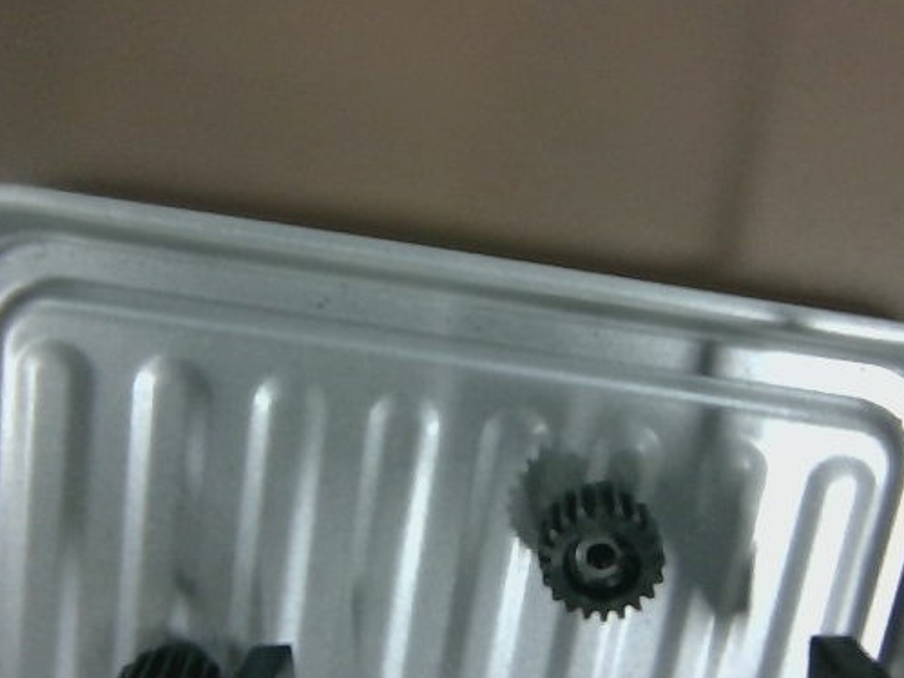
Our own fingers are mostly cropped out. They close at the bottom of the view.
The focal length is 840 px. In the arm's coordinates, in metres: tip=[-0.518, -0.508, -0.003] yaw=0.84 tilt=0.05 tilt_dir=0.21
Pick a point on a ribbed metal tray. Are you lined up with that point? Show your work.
Ribbed metal tray: at (446, 263)
Where the gripper would land: (545, 658)
Gap right in the picture: about -0.016 m
Gap up in the picture: about 0.075 m
Picture right, in the arm's axes = (cos(yaw), sin(yaw)) = (cos(0.84), sin(0.84)) = (0.667, 0.745)
Picture up, in the arm's axes = (-sin(yaw), cos(yaw)) = (-0.745, 0.667)
Move = gap right * picture right + gap up * picture up = -0.016 * (0.667, 0.745) + 0.075 * (-0.745, 0.667) = (-0.067, 0.038) m
Target = tip + move = (-0.518, -0.508) + (-0.067, 0.038) = (-0.585, -0.470) m
Distance to move = sqrt((-0.067)^2 + 0.038^2) = 0.077 m
Lined up (within 0.02 m)? 0.077 >= 0.02, so no
